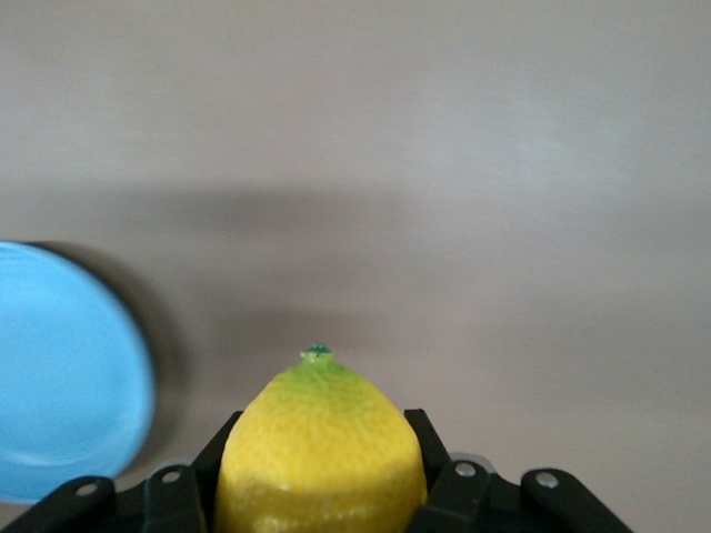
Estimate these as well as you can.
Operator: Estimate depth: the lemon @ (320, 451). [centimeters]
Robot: Approx. 10.1 cm.
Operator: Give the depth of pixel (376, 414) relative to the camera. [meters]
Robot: Approx. 0.114 m.
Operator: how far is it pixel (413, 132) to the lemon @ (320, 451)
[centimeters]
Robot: Approx. 23.0 cm.
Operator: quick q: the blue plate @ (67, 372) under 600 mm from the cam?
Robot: Yes.
